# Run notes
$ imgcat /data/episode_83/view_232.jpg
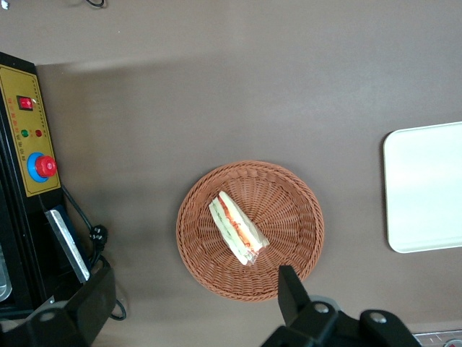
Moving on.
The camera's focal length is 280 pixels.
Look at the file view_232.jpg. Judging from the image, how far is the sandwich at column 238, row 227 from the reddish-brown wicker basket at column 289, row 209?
132 mm
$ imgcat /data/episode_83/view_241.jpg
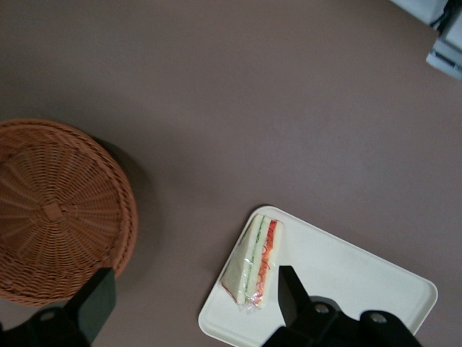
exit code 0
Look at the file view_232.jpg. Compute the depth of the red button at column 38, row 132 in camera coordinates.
546 mm
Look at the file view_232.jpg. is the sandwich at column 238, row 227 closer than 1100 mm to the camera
Yep
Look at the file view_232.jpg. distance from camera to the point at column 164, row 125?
582 mm
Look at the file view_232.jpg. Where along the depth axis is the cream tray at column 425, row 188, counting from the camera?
584 mm
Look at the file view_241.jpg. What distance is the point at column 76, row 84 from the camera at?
439 mm
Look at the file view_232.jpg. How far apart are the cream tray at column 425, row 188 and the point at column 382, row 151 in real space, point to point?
123 mm
